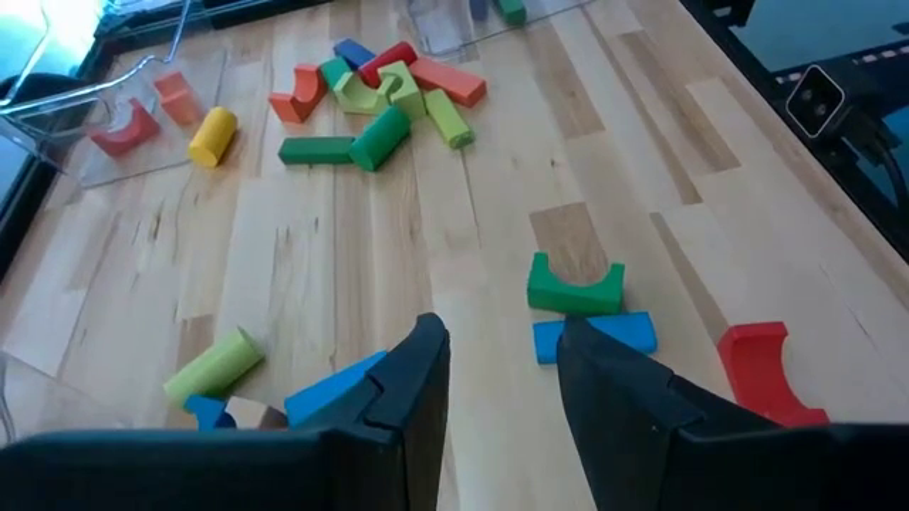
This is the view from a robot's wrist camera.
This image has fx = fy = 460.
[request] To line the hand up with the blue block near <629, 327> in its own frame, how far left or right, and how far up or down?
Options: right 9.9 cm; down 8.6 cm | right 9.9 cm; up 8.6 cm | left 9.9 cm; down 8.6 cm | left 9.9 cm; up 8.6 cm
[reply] right 9.9 cm; down 8.6 cm
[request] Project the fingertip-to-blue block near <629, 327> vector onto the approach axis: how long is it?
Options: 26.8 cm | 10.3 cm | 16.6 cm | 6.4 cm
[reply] 16.6 cm
